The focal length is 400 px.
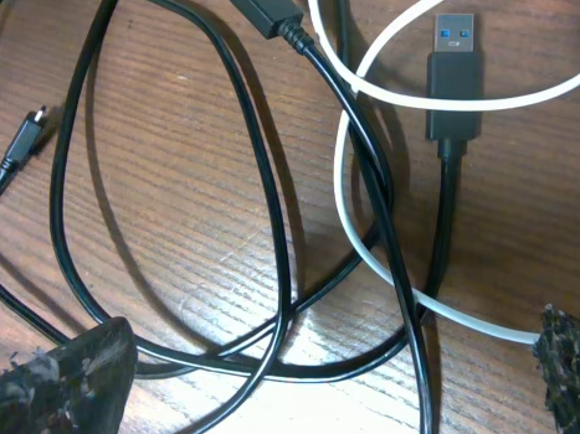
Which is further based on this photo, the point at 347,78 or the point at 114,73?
the point at 114,73

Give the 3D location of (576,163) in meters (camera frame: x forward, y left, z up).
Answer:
(0.114, -0.088, 0.017)

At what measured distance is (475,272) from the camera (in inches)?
4.86

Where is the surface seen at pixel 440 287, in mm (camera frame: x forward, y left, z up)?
(127, -49, -23)

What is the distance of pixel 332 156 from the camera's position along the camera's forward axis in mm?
143

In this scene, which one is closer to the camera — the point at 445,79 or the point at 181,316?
the point at 445,79

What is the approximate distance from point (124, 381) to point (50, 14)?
0.183 meters

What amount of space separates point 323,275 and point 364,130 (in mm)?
52

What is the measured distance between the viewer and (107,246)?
177 mm

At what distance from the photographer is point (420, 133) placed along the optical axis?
13.2 centimetres

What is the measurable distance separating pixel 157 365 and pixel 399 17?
157 mm

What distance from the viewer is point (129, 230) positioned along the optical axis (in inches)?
6.83

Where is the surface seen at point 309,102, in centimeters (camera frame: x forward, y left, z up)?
(14.7, -0.8, 4.2)

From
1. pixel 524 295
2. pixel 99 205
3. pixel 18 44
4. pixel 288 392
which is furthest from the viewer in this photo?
pixel 18 44

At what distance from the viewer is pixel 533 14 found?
12.1cm

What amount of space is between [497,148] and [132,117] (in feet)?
0.473

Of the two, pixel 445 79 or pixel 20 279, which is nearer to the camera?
pixel 445 79

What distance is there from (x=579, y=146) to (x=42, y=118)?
213 mm

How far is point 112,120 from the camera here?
0.180 metres

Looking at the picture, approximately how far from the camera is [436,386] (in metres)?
0.126

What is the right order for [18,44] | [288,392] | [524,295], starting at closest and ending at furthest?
[524,295] < [288,392] < [18,44]

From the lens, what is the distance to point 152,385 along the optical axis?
16.5 centimetres

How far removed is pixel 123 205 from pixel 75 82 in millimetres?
59
